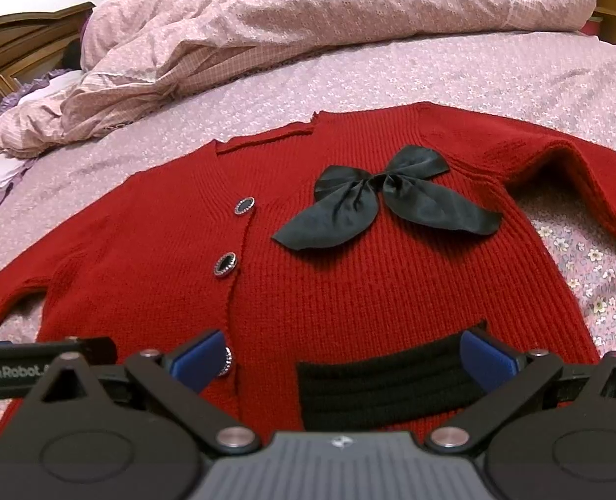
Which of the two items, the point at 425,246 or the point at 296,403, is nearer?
the point at 296,403

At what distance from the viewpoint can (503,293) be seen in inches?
7.68

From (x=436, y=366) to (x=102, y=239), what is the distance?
34.9 centimetres

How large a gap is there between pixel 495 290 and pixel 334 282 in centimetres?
10.3

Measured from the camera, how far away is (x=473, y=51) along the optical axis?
21.32 inches

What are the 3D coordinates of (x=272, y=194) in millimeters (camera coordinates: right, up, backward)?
(-32, 50, -329)

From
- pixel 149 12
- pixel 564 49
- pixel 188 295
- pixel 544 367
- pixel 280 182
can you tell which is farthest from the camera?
pixel 149 12

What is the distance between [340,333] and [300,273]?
0.053m

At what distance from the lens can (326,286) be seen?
238mm

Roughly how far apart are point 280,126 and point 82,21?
2.018m

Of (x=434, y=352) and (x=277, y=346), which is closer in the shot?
(x=434, y=352)

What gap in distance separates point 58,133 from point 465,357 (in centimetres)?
104.5

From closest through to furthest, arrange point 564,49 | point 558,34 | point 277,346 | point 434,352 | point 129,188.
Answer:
point 434,352
point 277,346
point 129,188
point 564,49
point 558,34

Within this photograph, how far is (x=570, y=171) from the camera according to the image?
20.5cm

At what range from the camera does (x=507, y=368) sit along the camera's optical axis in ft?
0.282

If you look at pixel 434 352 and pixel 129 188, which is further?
pixel 129 188

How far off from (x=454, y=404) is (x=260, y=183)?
26.2 centimetres

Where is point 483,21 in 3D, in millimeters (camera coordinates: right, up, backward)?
(364, 493, -609)

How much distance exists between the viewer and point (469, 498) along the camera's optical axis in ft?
0.131

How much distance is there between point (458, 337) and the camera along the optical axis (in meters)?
0.191

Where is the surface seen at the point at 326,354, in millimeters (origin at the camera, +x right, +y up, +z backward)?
(10, -63, -214)

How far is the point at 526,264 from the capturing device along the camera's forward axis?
197 millimetres

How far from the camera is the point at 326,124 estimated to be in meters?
0.404
